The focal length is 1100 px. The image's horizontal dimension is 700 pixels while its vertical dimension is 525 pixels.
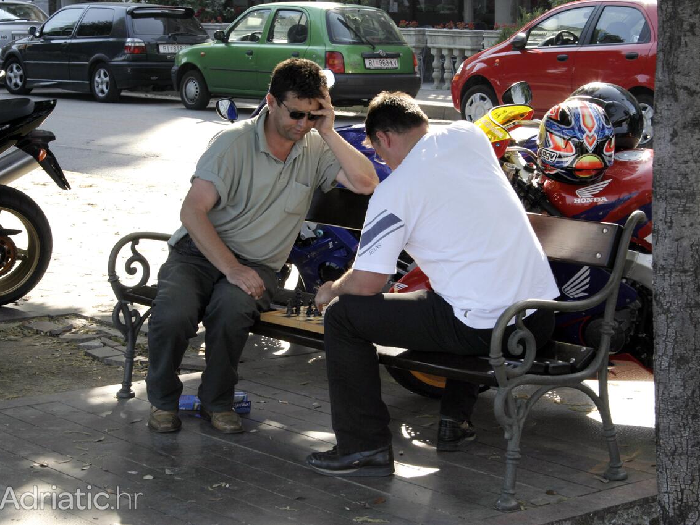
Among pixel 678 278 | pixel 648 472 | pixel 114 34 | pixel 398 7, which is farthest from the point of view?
pixel 398 7

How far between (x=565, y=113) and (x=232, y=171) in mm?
1419

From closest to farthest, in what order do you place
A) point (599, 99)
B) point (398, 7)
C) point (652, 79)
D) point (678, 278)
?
point (678, 278), point (599, 99), point (652, 79), point (398, 7)

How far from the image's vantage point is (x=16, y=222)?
827 centimetres

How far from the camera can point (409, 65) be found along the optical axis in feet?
53.4

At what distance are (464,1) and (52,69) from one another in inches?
405

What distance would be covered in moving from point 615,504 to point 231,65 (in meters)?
14.2

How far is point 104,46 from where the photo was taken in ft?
62.8

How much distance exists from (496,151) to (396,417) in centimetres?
126

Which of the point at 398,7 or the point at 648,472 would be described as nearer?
the point at 648,472

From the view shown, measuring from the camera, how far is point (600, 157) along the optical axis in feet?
14.7

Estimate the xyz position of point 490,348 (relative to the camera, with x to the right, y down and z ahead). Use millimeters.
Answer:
(471, 286, 3689)

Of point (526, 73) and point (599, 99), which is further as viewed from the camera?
point (526, 73)

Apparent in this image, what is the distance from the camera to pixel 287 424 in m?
4.60

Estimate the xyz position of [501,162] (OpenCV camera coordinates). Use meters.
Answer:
(0.69, -0.45, 5.01)

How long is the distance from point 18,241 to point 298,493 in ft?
15.3

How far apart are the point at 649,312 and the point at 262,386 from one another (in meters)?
1.83

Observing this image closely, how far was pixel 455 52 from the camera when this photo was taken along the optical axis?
67.6 feet

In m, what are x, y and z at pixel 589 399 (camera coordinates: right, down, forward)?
(1.08, 0.62, 4.96)

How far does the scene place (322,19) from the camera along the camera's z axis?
1569 centimetres

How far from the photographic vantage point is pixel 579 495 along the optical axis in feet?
12.5

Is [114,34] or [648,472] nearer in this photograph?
[648,472]

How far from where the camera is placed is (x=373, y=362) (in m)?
4.06
